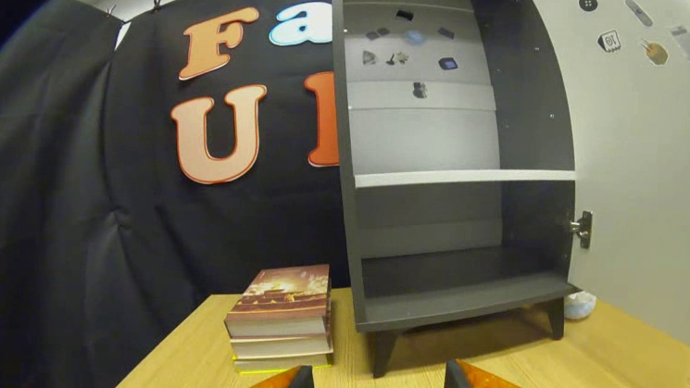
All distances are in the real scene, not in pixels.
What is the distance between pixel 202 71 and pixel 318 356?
96.5 cm

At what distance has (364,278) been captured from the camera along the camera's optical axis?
492 mm

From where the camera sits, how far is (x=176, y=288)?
0.799 meters

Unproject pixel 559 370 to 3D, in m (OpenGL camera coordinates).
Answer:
(0.321, -0.289, -0.279)

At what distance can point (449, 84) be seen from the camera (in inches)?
24.60

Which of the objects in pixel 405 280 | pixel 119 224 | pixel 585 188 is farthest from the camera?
pixel 119 224

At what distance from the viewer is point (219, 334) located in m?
0.544

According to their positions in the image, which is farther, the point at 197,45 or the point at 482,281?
the point at 197,45

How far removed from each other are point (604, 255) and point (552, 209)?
0.503 feet

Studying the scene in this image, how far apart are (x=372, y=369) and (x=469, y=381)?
0.379 metres

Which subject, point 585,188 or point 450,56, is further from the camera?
point 450,56

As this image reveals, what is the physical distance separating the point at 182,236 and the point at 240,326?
1.699 ft

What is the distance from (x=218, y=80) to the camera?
0.818 meters

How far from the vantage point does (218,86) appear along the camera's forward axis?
32.17 inches

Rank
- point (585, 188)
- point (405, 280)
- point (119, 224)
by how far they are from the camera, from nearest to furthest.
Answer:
1. point (585, 188)
2. point (405, 280)
3. point (119, 224)

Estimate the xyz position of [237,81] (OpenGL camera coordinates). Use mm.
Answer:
(-334, 406, -820)

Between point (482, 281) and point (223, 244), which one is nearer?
point (482, 281)

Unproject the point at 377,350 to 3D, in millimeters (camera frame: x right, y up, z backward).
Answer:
(44, -262, -380)

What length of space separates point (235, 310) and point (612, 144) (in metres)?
0.622

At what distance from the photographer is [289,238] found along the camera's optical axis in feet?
2.639

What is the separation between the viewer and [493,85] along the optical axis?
1.988ft

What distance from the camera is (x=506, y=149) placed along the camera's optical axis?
58.3cm

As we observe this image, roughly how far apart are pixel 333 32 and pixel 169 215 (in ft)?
2.479
